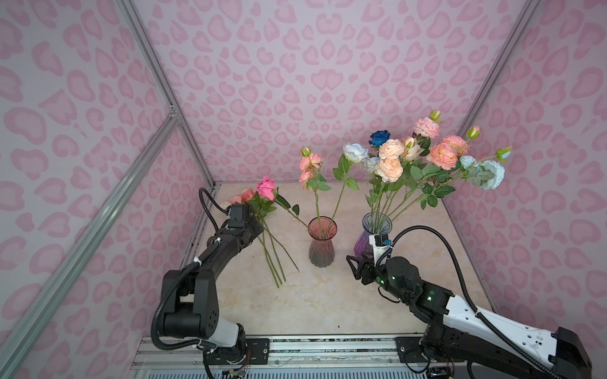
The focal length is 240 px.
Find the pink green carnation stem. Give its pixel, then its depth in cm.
(447, 154), 60.5 cm
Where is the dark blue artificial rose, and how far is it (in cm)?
(377, 138), 76.1 cm
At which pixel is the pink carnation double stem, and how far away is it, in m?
(424, 128), 0.676 m
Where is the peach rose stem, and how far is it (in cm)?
(389, 169), 66.6 cm
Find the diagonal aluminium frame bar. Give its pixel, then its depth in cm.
(169, 124), 88.6 cm
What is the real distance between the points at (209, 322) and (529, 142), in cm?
102.6
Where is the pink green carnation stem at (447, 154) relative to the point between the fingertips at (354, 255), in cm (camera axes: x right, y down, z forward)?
20.9, -29.2, -16.0
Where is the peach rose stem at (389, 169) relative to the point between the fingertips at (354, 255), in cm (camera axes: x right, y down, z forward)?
8.1, -26.4, -9.9
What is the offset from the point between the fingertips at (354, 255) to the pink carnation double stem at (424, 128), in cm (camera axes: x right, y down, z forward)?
18.4, -38.2, -8.9
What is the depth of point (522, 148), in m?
0.782
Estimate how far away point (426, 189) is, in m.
0.699
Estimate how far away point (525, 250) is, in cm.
77.1
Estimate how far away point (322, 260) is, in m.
0.908
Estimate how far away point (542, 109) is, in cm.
70.6
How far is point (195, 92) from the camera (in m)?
0.908
